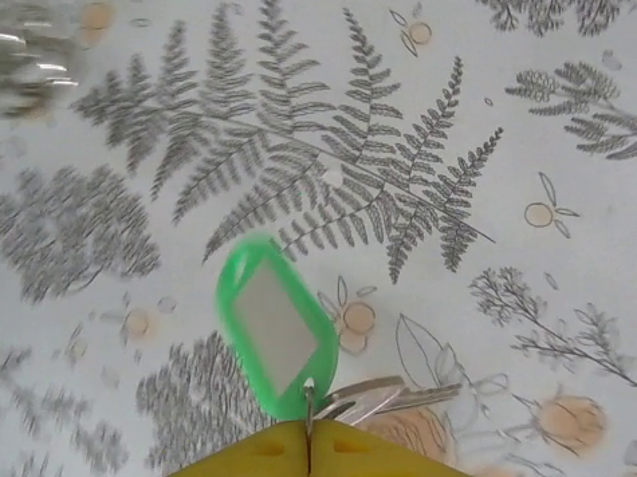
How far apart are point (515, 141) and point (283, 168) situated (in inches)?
3.08

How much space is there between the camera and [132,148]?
19.7 centimetres

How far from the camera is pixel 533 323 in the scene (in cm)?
16.7

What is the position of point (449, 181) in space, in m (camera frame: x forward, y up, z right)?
(0.176, 0.019, 0.044)

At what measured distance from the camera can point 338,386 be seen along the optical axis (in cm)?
17.6

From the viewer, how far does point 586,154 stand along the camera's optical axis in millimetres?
169

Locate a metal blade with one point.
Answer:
(385, 399)

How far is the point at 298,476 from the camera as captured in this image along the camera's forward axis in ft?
0.229

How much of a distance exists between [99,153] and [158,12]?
0.193 feet

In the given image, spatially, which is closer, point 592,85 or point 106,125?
point 592,85

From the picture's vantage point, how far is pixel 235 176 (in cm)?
18.9

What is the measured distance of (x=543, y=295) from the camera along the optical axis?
0.167 m

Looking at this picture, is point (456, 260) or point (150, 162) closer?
point (456, 260)

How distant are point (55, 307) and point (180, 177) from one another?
0.070 m

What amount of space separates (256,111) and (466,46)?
0.247ft

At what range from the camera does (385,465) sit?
0.238 ft

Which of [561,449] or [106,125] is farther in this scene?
[106,125]

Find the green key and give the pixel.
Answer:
[275,327]

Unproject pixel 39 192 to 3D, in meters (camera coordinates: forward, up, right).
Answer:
(0.202, 0.018, -0.110)
